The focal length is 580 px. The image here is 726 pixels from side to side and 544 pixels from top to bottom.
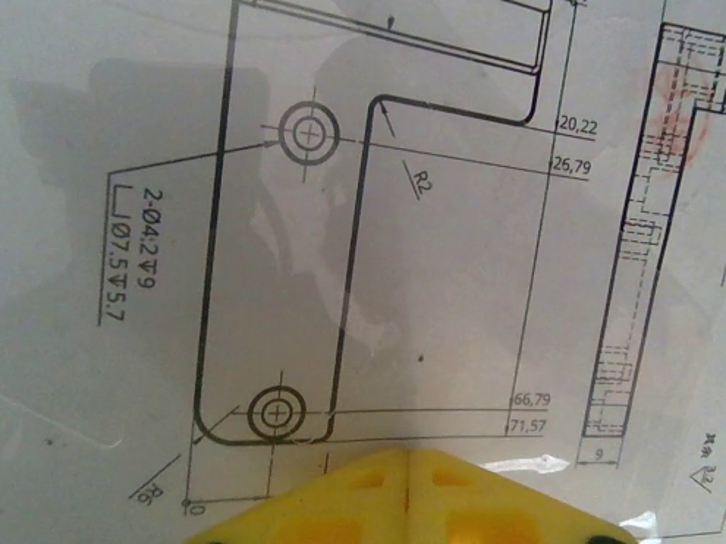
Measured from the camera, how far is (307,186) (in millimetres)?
79

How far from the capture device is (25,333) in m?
0.07

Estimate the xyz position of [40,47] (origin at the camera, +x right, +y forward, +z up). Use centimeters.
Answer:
(-3.7, 6.7, 2.6)

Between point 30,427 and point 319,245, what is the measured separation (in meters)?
0.04

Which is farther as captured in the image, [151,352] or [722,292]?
[722,292]

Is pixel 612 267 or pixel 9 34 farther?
pixel 612 267

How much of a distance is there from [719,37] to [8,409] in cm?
12.2

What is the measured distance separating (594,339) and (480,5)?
58mm

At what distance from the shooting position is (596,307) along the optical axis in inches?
3.80

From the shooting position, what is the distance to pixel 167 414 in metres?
0.08

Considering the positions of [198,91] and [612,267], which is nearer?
[198,91]

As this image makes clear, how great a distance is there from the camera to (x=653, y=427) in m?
0.11

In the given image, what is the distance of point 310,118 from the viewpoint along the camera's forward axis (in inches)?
3.06

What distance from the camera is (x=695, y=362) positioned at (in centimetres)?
10.6

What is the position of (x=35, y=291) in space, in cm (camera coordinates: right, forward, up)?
(-4.0, 7.3, -0.2)

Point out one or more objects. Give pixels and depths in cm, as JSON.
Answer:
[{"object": "white drawing sheet", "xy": [106, 207], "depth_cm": 7.3}]

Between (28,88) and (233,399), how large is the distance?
0.05 meters

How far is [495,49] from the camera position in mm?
83
